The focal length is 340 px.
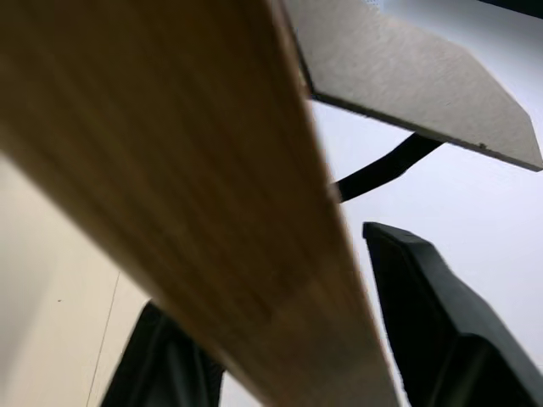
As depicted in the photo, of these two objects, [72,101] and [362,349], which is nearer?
[72,101]

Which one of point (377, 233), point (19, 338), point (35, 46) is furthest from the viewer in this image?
point (19, 338)

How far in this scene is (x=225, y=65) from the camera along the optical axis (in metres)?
0.047

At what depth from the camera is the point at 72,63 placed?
0.140 ft

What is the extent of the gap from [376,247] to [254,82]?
6.0cm

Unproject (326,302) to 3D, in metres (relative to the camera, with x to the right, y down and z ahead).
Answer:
(0.011, 0.019, 0.064)

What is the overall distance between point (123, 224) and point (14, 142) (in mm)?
18

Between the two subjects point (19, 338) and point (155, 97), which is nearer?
point (155, 97)

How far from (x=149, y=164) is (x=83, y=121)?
1.0cm

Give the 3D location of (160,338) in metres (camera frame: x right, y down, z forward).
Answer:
(-0.020, 0.025, 0.061)

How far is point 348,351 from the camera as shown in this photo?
7.3cm

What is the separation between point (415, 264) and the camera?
0.069m

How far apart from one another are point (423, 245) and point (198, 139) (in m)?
0.055

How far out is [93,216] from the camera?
0.052m

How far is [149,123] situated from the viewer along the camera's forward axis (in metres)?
0.048

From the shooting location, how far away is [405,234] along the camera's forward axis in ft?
0.279

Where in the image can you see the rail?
[195, 195]

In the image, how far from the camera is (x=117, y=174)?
5.0 cm
